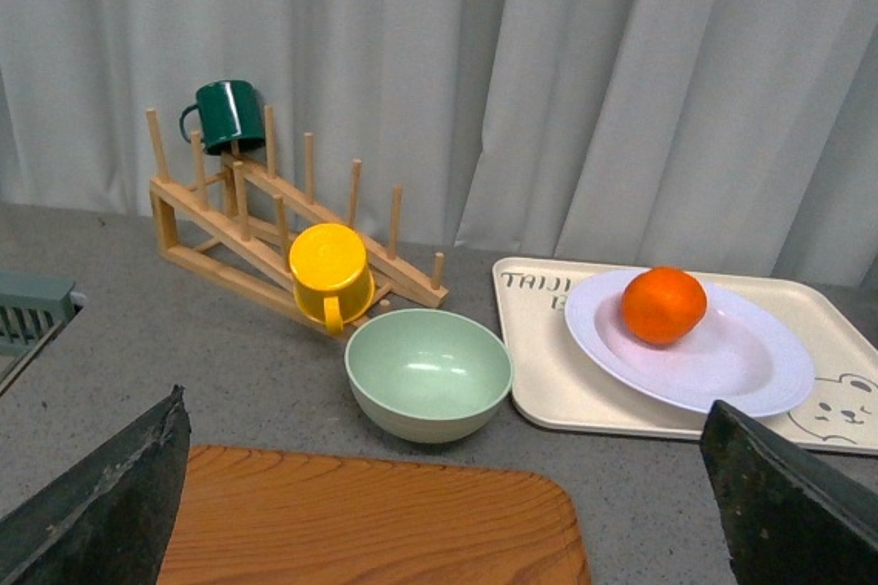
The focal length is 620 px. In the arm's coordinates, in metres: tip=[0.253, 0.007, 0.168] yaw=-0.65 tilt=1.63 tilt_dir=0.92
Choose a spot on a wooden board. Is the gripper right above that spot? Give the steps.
Wooden board: at (371, 565)
Spot straight below the gripper: below the picture
Error right in the picture ≈ -0.009 m
Error up in the picture ≈ 0.194 m
Picture right, in the arm's axes = (cos(yaw), sin(yaw)) = (cos(-0.65), sin(-0.65)) = (0.796, -0.605)
Picture up, in the arm's axes = (-sin(yaw), cos(yaw)) = (0.605, 0.796)
Move = error right × picture right + error up × picture up = -0.009 × (0.796, -0.605) + 0.194 × (0.605, 0.796) = (0.110, 0.160) m
Target = tip + move = (0.253, 0.007) + (0.110, 0.160) = (0.363, 0.167) m
Length of the move = √(0.110² + 0.160²) = 0.194 m
Lined up (within 0.02 m)? 0.194 ≥ 0.02, so no
